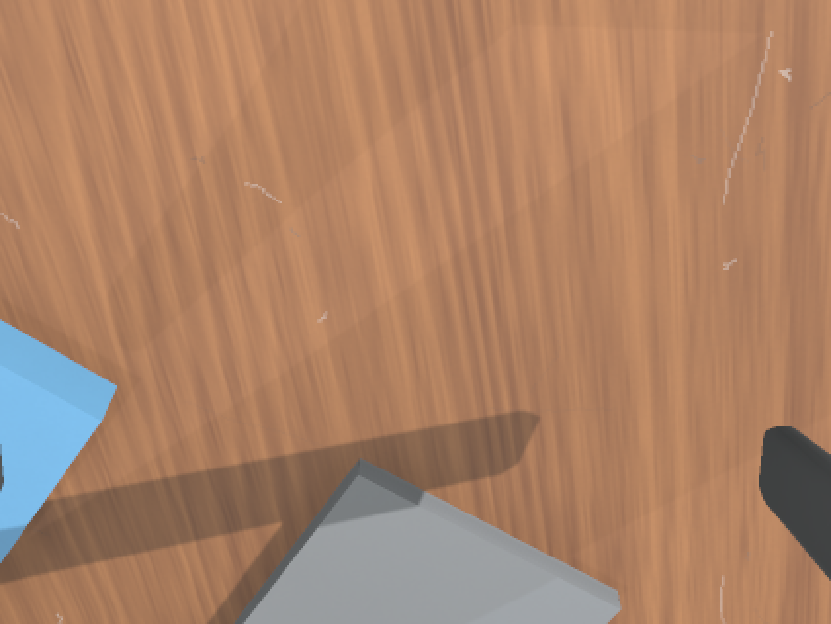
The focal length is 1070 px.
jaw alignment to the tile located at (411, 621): 4 mm to the right, 43 mm down
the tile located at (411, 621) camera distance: 182 mm
